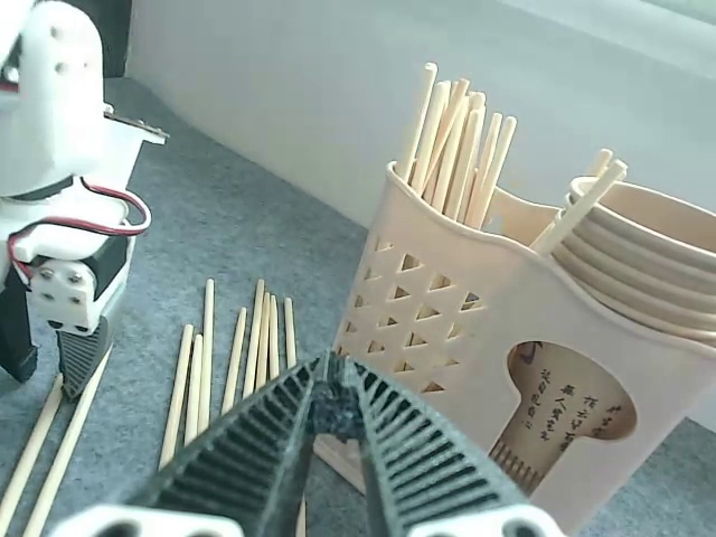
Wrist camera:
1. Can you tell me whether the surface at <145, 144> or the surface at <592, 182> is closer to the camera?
the surface at <592, 182>
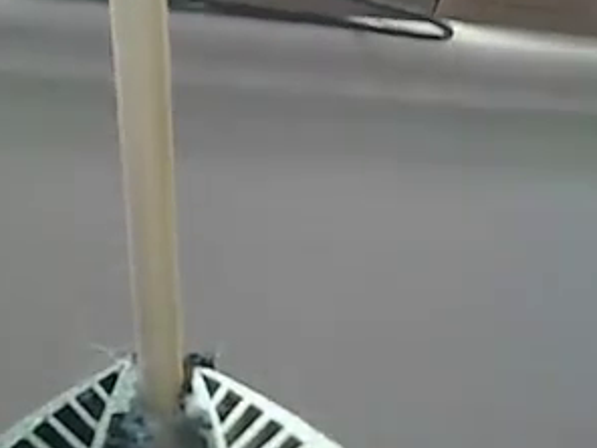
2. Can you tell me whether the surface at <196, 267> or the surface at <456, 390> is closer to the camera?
the surface at <196, 267>
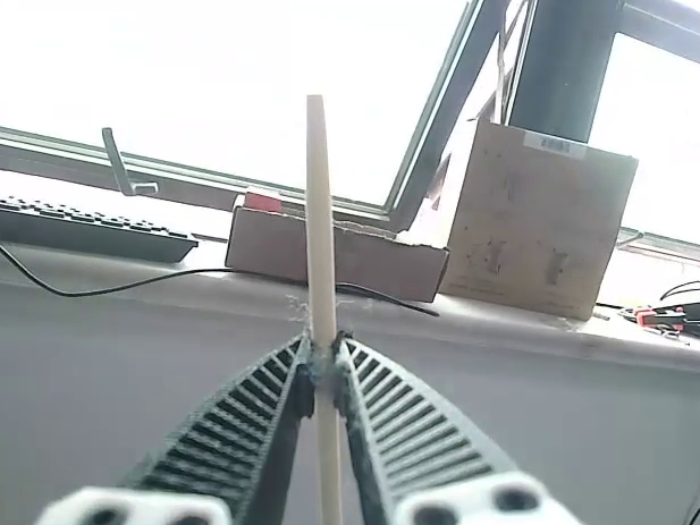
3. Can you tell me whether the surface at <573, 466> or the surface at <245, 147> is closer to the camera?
the surface at <573, 466>
